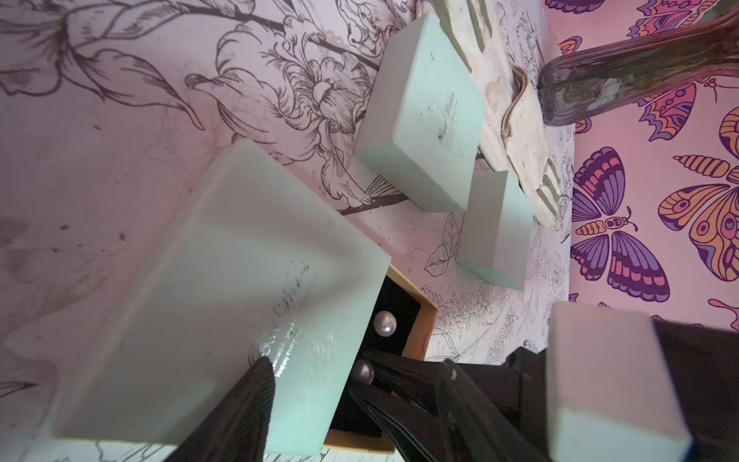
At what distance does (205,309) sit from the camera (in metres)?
0.085

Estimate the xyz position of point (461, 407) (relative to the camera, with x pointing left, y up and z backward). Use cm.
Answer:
(-3.0, -4.9, -7.5)

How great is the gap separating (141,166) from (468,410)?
13.7 centimetres

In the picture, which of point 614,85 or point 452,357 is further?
point 614,85

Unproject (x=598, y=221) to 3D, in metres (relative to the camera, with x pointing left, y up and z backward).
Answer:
(-0.563, 0.013, -0.600)

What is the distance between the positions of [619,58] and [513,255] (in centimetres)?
32.4

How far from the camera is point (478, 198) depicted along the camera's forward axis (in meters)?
0.262

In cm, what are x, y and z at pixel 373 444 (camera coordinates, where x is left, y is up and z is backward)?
(-1.0, -11.7, -14.8)

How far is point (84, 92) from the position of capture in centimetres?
9.1

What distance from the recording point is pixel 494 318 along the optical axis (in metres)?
0.324

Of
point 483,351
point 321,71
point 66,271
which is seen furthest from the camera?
point 483,351

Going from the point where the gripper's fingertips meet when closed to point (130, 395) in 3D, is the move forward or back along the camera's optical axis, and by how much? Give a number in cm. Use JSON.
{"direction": "back", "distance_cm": 2.3}

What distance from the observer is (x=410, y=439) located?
126mm

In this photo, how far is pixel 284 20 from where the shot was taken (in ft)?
0.454

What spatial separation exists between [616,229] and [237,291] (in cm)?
79.1

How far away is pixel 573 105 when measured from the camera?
1.308ft

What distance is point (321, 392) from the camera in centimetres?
11.4

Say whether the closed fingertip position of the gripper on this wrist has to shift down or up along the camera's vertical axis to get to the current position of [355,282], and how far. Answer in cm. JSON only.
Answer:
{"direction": "up", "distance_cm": 2.5}

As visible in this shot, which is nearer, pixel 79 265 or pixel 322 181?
pixel 79 265

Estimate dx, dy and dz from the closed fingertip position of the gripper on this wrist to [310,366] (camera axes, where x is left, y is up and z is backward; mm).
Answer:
(20, -5, -15)

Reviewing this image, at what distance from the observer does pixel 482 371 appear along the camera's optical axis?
0.138 metres

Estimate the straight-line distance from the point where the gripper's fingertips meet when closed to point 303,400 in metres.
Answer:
0.031

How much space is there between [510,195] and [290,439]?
0.256 m

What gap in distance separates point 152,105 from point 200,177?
30 millimetres

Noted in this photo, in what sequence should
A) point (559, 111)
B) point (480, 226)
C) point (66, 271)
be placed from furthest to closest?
point (559, 111)
point (480, 226)
point (66, 271)

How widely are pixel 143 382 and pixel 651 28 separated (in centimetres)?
86.2

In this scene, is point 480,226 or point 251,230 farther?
point 480,226
